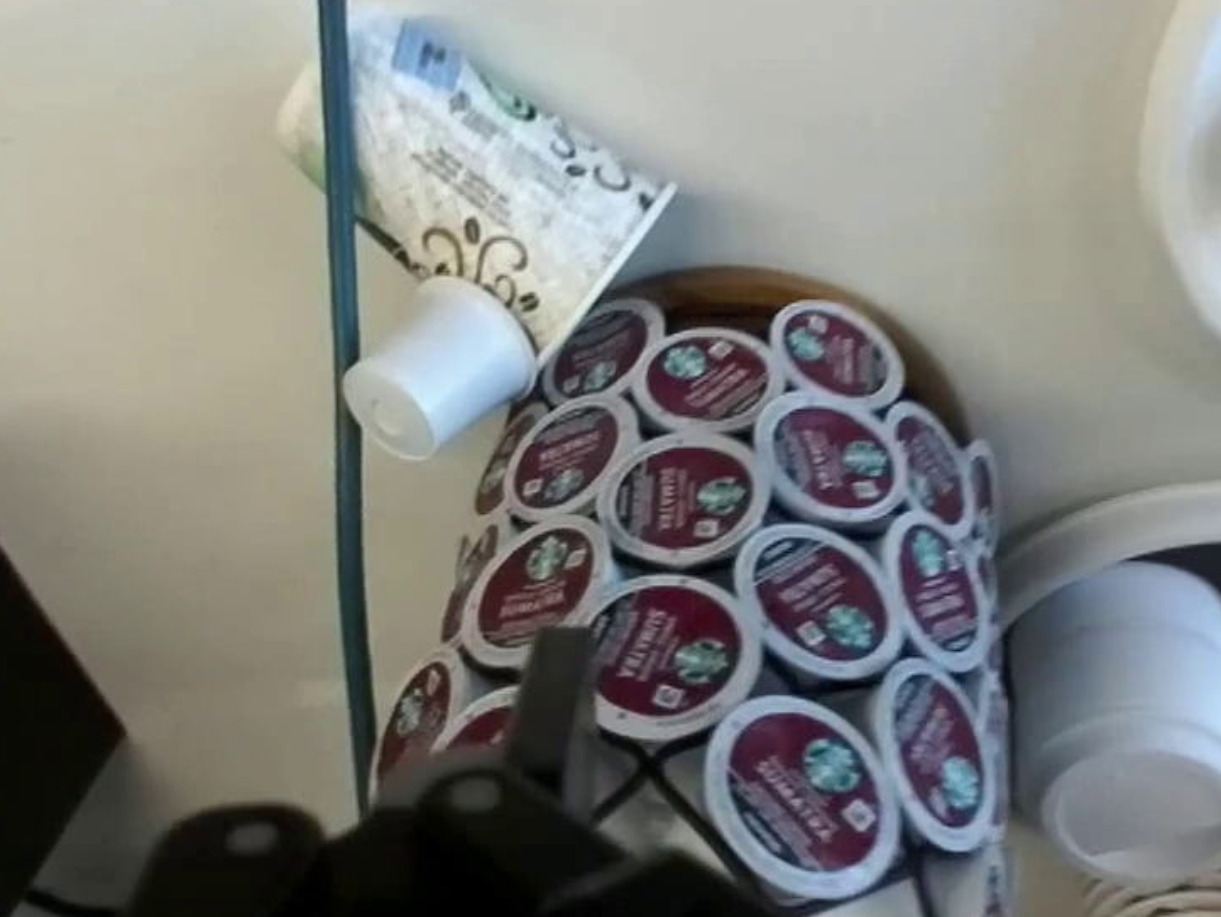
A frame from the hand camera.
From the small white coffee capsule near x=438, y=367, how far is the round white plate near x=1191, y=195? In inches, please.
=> 10.2
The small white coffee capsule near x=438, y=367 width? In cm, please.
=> 3.7
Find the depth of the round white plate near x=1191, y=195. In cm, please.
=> 42.3
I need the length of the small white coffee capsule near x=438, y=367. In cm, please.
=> 5.8
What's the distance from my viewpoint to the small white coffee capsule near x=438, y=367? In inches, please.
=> 15.1
